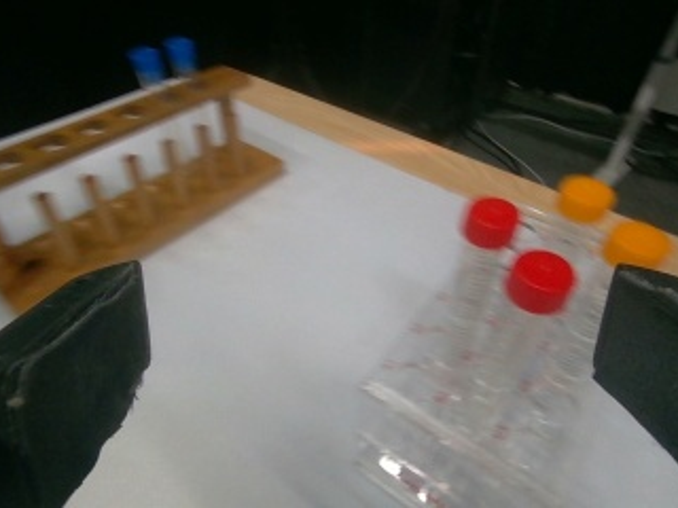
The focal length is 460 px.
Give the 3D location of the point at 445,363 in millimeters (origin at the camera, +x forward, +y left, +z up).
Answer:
(195, -45, -46)

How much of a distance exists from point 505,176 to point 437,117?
1215 millimetres

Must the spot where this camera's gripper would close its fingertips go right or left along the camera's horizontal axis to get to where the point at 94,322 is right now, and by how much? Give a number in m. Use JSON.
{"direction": "left", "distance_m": 0.042}

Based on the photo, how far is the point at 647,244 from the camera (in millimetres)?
172

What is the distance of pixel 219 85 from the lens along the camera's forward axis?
14.42 inches

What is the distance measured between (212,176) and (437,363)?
0.25 metres

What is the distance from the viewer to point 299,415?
248mm

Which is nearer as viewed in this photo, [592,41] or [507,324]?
[507,324]

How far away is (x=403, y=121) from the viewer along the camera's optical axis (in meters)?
1.65

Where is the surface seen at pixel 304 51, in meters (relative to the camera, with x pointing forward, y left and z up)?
(1.557, 0.119, 0.688)

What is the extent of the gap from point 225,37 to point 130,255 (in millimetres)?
1309

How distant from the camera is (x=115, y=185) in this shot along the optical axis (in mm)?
410

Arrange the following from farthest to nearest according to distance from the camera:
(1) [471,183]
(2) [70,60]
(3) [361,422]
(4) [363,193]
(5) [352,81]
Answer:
1. (5) [352,81]
2. (2) [70,60]
3. (1) [471,183]
4. (4) [363,193]
5. (3) [361,422]

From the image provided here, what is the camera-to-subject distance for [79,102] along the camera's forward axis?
3.535 ft

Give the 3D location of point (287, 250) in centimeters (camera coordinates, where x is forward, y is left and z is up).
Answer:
(34.7, 3.9, 0.2)

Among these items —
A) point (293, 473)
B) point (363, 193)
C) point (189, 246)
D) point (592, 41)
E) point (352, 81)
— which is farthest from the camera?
point (592, 41)

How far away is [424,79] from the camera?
5.006ft

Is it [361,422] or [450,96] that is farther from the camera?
[450,96]

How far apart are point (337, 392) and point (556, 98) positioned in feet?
7.01

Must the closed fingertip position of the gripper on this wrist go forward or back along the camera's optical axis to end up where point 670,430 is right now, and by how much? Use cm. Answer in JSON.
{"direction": "back", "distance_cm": 3.8}

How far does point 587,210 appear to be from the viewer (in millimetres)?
195

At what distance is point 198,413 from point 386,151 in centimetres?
34.6

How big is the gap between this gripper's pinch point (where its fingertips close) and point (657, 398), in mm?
62

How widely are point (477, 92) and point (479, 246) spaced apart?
1596mm

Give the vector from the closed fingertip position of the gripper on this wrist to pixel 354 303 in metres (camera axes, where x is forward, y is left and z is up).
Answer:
(0.196, -0.005, -0.027)

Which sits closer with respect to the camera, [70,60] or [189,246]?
[189,246]

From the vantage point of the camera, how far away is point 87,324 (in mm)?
67
